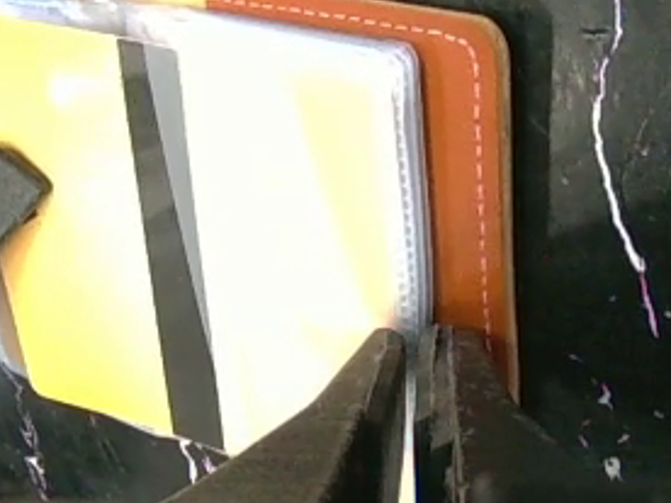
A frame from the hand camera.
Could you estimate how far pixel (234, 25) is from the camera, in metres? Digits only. 0.148
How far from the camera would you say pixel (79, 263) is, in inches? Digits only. 7.7
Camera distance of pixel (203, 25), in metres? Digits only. 0.152
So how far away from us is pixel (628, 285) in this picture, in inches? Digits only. 5.2
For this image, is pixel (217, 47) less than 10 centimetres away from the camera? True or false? False
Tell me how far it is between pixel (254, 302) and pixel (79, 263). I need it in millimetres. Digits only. 44
